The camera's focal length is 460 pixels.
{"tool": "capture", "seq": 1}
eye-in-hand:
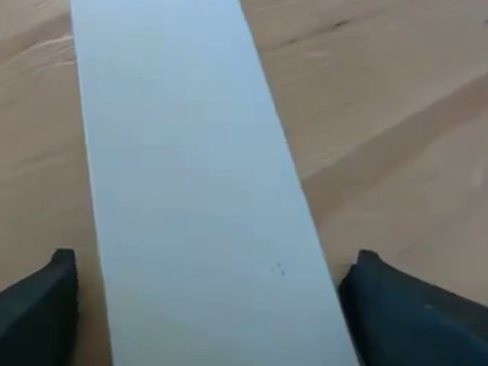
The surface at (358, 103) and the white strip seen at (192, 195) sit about 5.0 cm from each other.
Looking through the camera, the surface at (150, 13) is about 12.7 cm away.
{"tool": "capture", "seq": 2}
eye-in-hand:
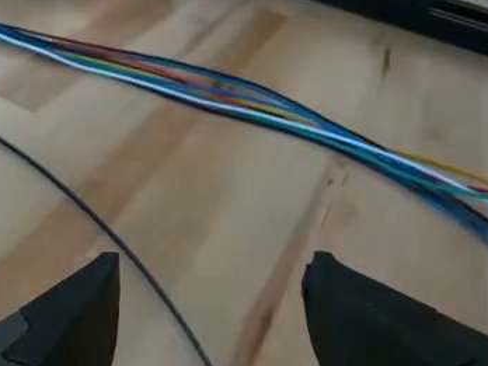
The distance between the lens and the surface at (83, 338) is 7.2 cm.
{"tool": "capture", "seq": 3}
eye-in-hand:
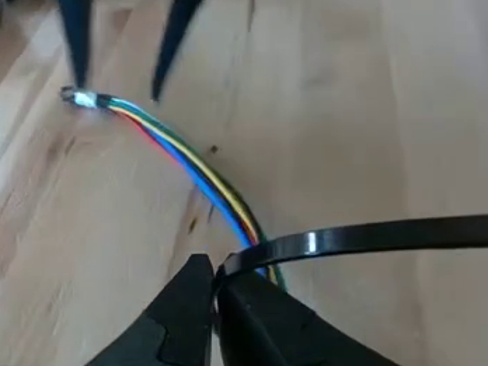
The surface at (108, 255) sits 20.4 cm from the camera.
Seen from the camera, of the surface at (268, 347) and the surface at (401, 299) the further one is the surface at (401, 299).
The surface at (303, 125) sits 24.3 cm from the camera.
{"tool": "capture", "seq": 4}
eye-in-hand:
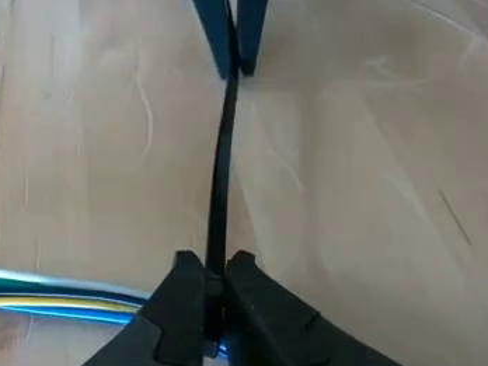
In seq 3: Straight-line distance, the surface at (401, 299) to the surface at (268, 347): 12.3 cm.
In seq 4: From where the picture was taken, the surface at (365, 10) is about 13.8 cm away.
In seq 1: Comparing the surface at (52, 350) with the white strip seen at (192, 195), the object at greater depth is the white strip seen at (192, 195).
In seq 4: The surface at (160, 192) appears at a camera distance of 10.8 cm.
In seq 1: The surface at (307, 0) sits 13.5 cm from the camera.
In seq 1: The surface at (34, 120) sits 11.1 cm from the camera.
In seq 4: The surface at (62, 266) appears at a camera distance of 9.9 cm.
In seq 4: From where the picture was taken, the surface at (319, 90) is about 12.2 cm away.
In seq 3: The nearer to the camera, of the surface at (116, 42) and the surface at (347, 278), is the surface at (347, 278).
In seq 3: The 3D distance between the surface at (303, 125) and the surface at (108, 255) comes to 11.9 cm.
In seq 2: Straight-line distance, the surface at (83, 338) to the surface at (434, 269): 22.1 cm.
